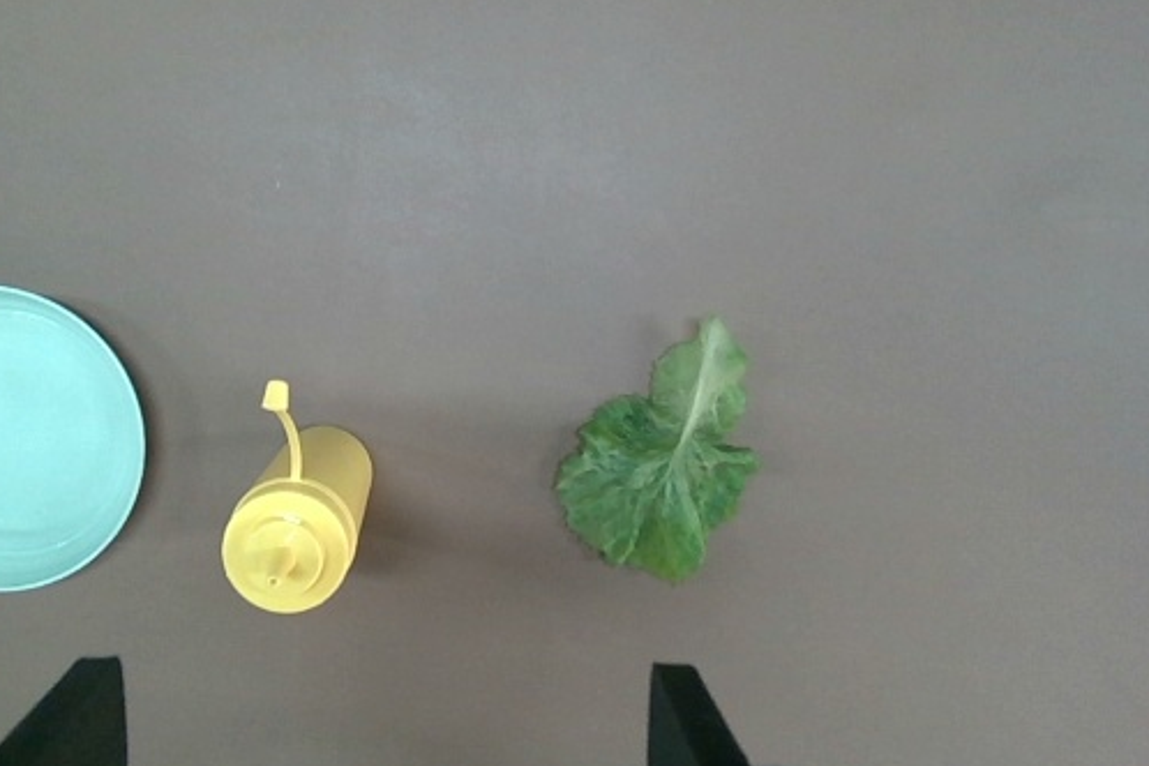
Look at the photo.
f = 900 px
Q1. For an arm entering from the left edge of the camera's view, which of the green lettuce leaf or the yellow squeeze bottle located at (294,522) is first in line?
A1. The yellow squeeze bottle.

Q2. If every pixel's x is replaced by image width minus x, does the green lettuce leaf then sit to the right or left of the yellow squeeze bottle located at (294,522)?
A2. Left.

